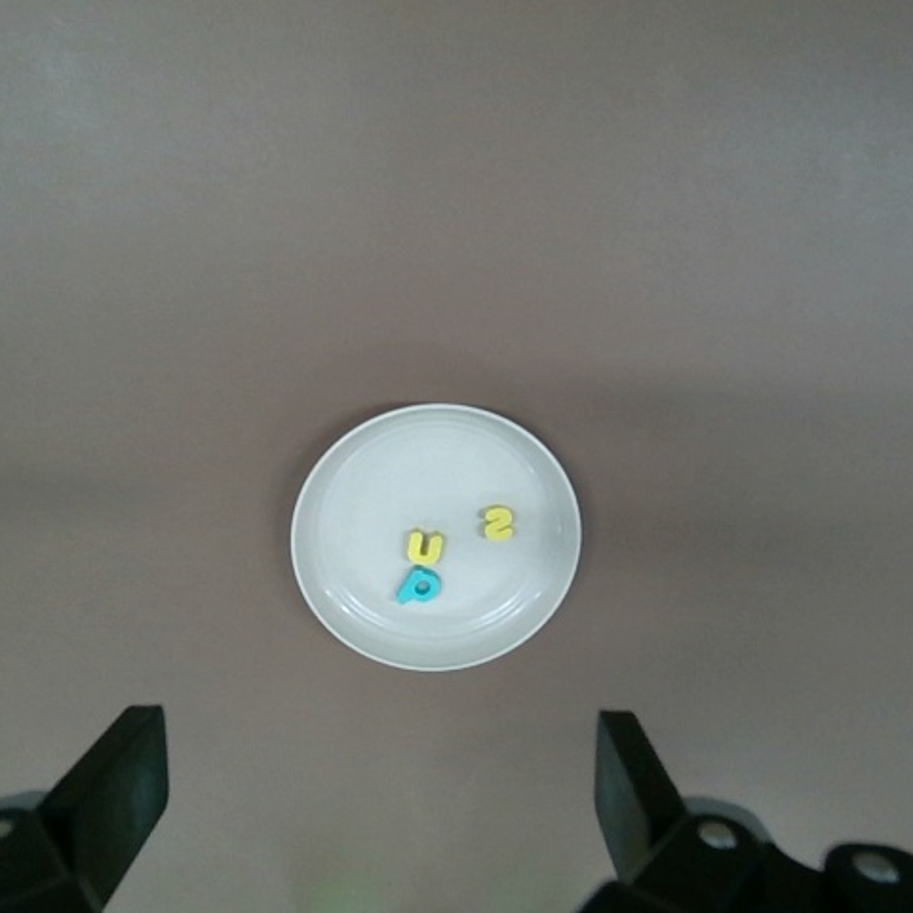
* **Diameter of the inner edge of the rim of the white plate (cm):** 19
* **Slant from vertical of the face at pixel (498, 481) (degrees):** 88
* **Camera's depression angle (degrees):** 73
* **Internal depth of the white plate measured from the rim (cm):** 2
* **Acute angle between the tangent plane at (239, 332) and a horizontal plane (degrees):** 0
